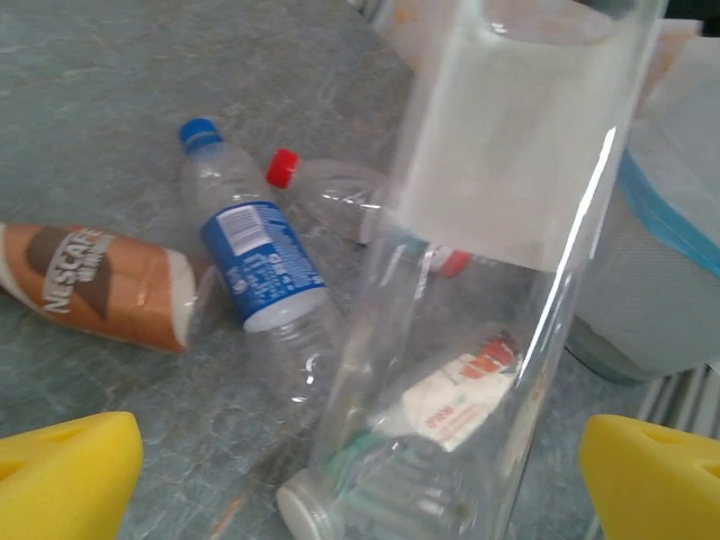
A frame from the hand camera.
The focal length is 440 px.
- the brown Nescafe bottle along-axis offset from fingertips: 13 centimeters.
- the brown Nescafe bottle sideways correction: Left: 14 centimeters.
